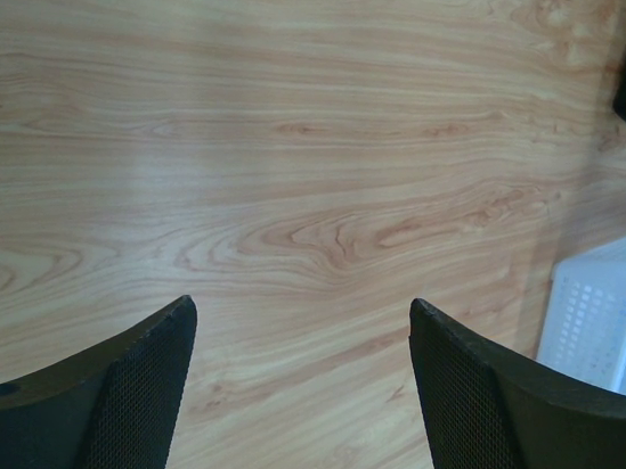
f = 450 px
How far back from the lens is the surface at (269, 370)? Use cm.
I'd estimate 30.8 cm.
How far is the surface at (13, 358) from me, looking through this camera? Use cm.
It's 20.6 cm away.
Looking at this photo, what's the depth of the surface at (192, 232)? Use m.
Somewhere near 0.247 m.
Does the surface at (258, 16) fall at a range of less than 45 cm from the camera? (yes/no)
yes
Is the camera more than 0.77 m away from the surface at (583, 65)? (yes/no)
no
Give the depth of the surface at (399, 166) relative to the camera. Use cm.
The camera is 33.6 cm from the surface at (399, 166).
